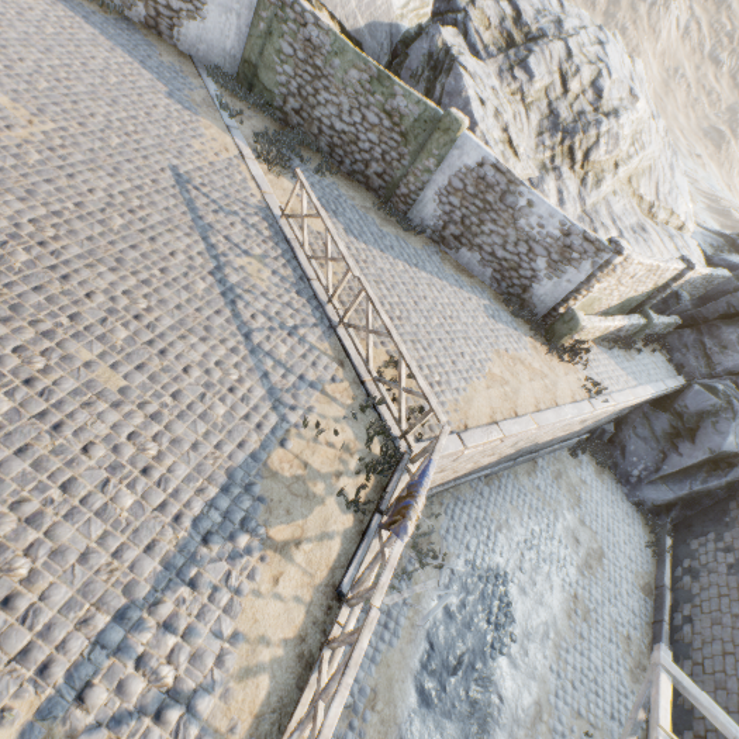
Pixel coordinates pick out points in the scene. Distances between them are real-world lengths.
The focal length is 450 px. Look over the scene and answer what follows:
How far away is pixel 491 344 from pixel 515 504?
17.5 ft

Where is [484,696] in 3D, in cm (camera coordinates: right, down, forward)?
(257, 736, 1000)

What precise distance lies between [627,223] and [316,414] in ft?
57.7

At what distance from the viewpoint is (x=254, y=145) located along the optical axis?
1303 cm

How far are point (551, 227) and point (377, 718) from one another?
13.1 metres

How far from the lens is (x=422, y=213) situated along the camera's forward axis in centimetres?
1474

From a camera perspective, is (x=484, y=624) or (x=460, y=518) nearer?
(x=484, y=624)

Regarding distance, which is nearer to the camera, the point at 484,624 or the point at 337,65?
the point at 484,624

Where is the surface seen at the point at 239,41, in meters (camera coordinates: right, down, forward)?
(-4.02, -10.03, 14.05)

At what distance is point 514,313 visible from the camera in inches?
585

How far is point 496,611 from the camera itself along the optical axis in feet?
37.9

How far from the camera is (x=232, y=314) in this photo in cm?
859

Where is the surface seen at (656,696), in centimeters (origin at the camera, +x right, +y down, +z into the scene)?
(542, 622, 864)

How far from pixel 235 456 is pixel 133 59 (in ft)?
40.5

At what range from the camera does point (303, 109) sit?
14.4m

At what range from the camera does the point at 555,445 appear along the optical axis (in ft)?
56.0

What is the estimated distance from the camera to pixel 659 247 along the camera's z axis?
1976 cm

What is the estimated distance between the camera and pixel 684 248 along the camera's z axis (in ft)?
72.5

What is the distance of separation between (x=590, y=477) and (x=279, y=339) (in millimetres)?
14156

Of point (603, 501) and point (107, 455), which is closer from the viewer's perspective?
point (107, 455)

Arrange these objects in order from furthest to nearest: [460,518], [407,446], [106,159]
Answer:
[460,518]
[106,159]
[407,446]

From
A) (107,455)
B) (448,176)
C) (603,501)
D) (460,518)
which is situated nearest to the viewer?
(107,455)

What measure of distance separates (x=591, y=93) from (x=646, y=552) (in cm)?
1839
